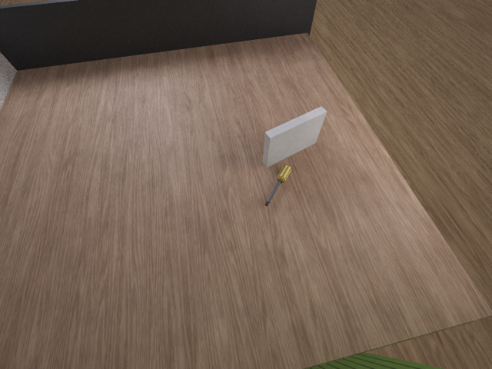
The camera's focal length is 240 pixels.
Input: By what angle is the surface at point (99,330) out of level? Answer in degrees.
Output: ~0 degrees
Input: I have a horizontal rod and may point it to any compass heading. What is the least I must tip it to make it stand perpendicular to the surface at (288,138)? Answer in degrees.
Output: ~0 degrees
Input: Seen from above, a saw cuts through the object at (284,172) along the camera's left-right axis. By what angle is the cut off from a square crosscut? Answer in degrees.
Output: ~30 degrees
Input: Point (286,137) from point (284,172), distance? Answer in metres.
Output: ~0.094 m
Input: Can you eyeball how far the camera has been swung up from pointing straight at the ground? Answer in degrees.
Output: ~31 degrees
